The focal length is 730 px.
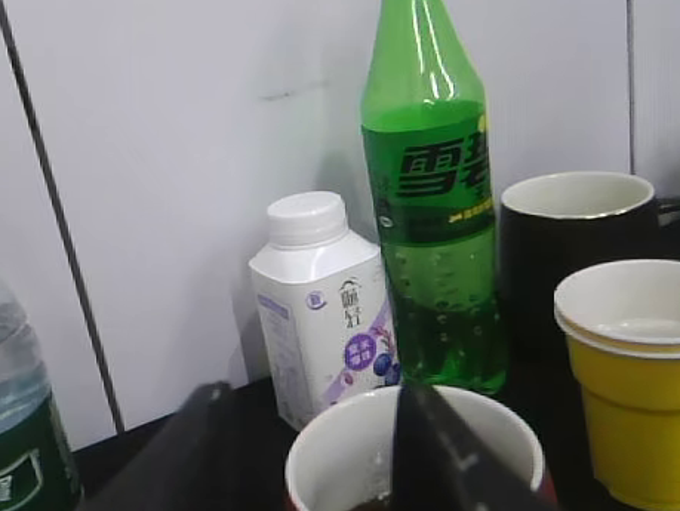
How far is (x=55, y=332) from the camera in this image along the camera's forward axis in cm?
37.4

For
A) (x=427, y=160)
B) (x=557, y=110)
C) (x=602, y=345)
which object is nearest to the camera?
(x=602, y=345)

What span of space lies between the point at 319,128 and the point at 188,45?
3.56 inches

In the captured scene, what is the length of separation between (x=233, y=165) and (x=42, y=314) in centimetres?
12.9

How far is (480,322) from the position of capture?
38.2 cm

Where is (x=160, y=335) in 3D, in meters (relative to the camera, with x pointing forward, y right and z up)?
(0.404, -0.100, -0.045)

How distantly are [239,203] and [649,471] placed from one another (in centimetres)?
23.9

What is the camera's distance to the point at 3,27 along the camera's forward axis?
329mm

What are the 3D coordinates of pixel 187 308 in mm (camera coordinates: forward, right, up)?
(408, -86, -30)

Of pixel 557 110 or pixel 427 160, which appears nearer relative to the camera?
pixel 427 160

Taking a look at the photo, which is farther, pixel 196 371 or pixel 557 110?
pixel 557 110

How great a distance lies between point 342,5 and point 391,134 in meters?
0.111

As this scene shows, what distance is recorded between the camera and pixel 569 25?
0.499m

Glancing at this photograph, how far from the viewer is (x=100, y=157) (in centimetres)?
36.5

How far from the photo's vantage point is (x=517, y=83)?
0.490 m

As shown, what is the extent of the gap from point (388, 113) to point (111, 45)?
0.142 metres

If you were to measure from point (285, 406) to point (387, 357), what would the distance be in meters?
0.062

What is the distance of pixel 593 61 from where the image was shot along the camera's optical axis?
0.516 metres

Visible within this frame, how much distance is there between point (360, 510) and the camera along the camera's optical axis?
0.849 ft

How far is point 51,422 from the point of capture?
301mm

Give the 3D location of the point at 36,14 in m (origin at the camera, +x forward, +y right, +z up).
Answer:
(0.335, -0.143, 0.114)

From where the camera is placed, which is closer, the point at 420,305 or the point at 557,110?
the point at 420,305

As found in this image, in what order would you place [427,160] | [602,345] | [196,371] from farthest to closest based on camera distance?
1. [196,371]
2. [427,160]
3. [602,345]
